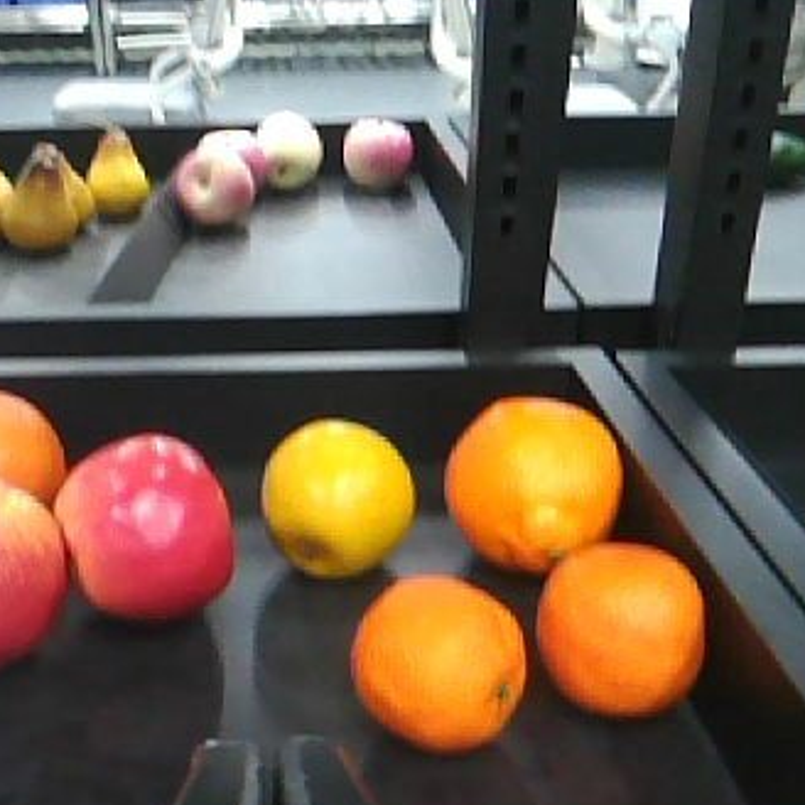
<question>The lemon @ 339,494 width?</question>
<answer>8.2 centimeters</answer>
